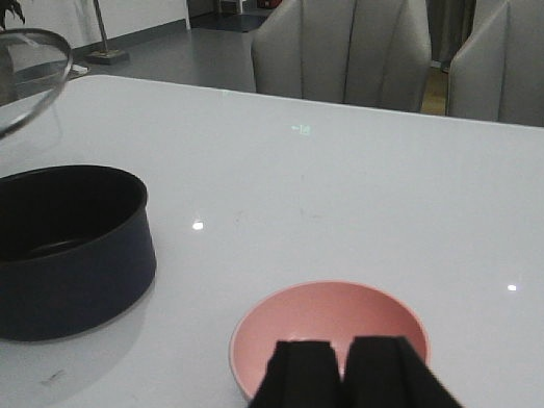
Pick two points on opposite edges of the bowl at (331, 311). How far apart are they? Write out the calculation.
Real size ≈ 13.3 cm
Opposite edges: (229, 350), (413, 312)
Size in pixels = sqrt((413 - 229)^2 + (350 - 312)^2) = 188 px
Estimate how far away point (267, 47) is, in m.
1.331
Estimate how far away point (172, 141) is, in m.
0.795
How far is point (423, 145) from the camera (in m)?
0.781
